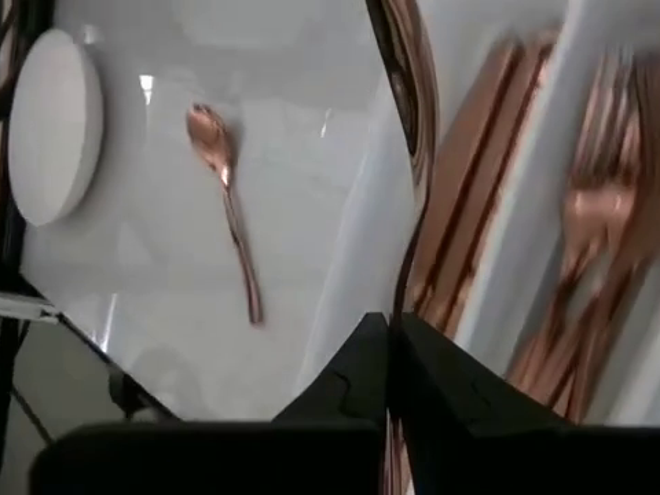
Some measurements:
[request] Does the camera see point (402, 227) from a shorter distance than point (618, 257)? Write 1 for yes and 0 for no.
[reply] 0
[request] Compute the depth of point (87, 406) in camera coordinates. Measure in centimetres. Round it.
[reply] 46 cm
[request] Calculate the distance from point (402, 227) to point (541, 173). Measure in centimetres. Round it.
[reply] 7 cm
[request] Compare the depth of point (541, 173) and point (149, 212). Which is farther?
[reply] point (149, 212)
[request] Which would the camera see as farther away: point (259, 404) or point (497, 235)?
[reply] point (259, 404)
